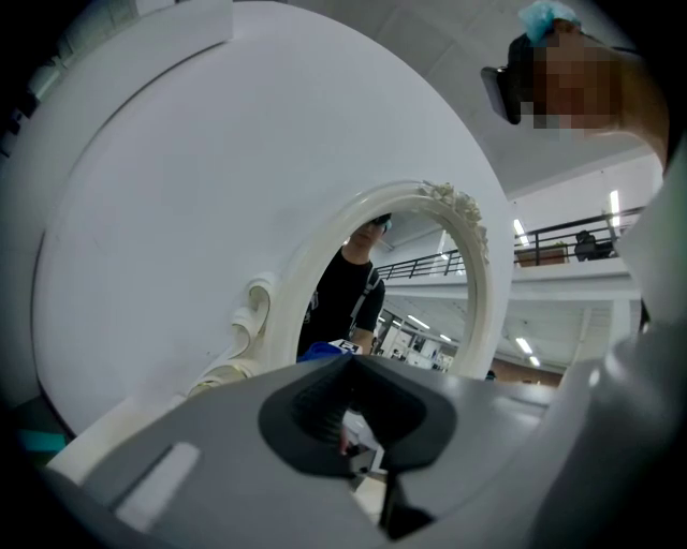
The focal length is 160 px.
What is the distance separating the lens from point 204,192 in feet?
0.702

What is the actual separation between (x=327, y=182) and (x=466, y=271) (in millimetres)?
440

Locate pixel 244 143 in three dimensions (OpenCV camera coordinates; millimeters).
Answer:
(-203, -264, 235)

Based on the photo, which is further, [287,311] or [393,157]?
[393,157]

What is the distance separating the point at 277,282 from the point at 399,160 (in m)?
0.366

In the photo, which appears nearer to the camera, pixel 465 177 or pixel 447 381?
pixel 447 381

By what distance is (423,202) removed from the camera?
31.6 centimetres

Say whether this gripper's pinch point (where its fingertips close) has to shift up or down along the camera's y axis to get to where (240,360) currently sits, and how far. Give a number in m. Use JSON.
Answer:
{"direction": "down", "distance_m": 0.074}

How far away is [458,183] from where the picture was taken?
1.330 ft

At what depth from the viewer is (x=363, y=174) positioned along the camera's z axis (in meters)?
0.284

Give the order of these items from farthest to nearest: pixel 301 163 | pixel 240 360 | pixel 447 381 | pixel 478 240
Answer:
pixel 478 240 > pixel 301 163 > pixel 240 360 > pixel 447 381

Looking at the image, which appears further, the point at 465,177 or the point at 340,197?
the point at 465,177

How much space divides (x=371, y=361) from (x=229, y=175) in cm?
35.4

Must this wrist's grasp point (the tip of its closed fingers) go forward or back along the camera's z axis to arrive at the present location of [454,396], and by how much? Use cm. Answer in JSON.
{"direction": "back", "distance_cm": 6.0}

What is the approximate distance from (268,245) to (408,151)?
393 millimetres

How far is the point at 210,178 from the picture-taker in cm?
21.7

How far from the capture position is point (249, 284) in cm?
20.6

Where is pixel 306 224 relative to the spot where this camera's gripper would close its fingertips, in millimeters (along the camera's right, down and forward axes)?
(-74, -137, 144)

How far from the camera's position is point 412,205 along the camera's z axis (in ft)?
1.031

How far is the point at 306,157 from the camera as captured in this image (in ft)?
0.865

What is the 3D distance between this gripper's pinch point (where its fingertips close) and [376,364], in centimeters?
2.2

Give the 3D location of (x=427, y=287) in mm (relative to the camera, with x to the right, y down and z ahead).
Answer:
(1738, 264, 3251)

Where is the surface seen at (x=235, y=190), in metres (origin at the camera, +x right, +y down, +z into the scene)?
(-0.193, -0.149, 0.230)

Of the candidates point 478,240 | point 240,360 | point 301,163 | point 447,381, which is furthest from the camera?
point 478,240

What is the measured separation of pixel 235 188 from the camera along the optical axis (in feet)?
0.754

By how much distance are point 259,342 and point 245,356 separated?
0.036 m

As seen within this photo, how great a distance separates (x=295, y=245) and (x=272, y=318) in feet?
0.387
